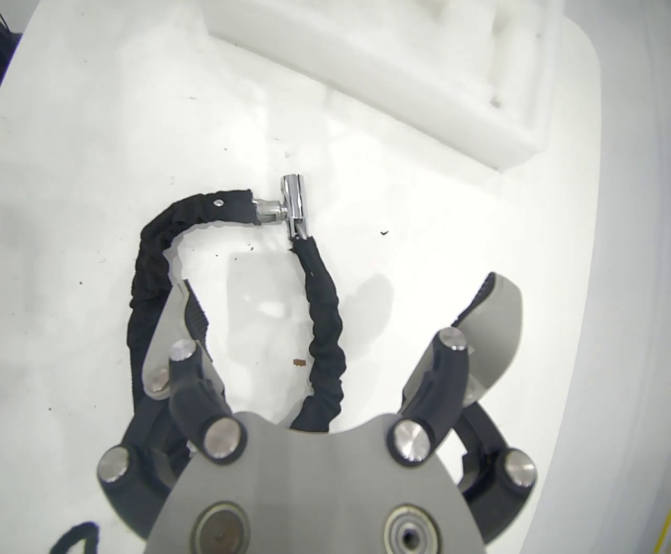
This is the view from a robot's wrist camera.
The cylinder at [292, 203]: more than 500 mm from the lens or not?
no
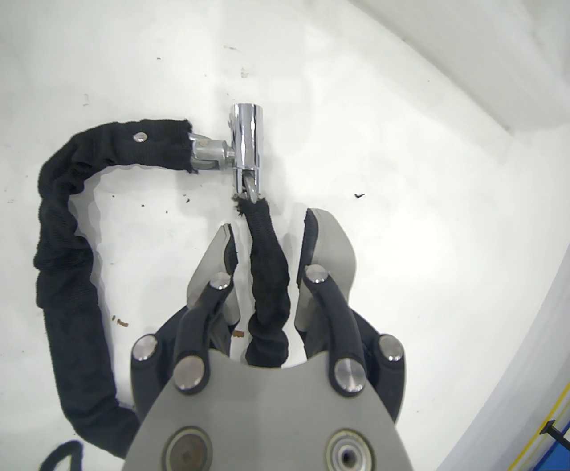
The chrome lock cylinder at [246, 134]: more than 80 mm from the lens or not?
yes
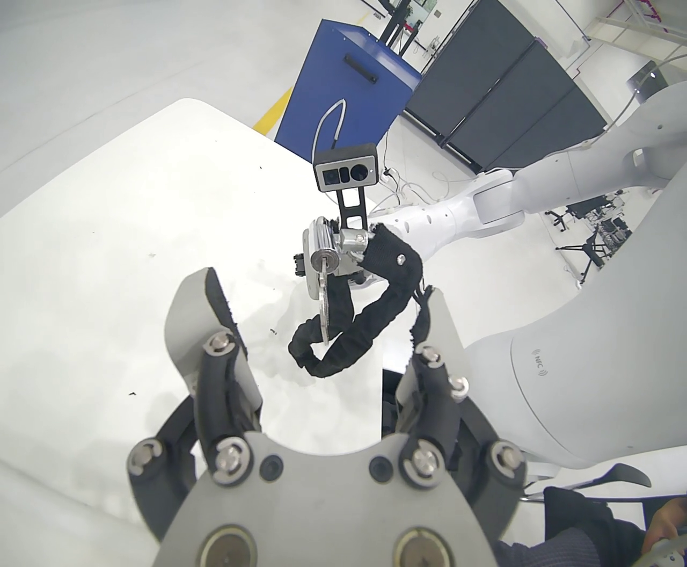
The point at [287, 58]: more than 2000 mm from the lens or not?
yes
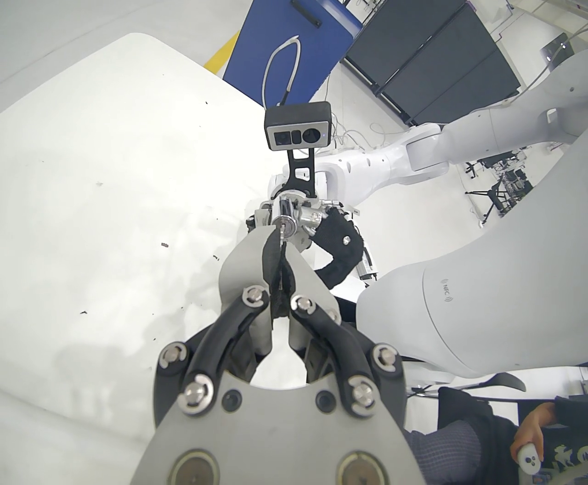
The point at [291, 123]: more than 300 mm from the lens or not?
no
